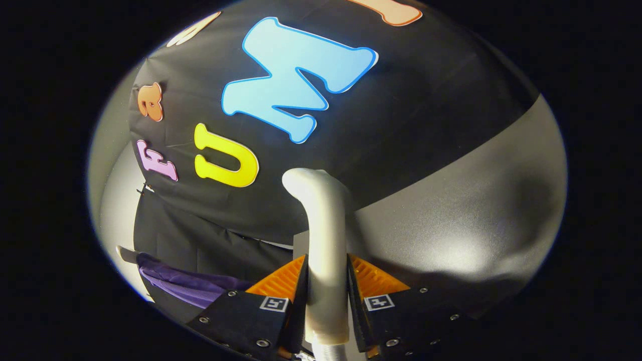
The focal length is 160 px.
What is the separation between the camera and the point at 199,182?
2.093 feet

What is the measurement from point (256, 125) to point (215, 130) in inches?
6.49

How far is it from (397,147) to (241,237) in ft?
3.45

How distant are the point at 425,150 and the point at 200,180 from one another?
0.93 m

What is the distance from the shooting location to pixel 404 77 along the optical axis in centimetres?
25.1

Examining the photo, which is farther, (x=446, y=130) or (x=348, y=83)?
(x=446, y=130)

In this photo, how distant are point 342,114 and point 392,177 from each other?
0.938ft

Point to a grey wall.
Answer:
(451, 210)

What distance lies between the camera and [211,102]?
326 mm

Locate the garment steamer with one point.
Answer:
(326,225)

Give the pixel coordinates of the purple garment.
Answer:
(175, 283)

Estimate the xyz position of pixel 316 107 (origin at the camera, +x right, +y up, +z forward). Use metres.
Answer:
(-0.026, 0.223, 0.356)

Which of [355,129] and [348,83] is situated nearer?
[348,83]

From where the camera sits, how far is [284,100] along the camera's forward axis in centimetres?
34.1

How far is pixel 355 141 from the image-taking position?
434mm

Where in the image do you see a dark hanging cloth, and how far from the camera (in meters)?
(200, 240), 0.805 meters

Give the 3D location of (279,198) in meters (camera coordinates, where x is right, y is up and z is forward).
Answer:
(-0.204, -0.056, 0.691)

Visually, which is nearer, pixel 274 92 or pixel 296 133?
pixel 274 92

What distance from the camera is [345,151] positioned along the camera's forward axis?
0.47 m

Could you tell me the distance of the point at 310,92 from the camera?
321 millimetres

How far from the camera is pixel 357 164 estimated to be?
49.0 centimetres
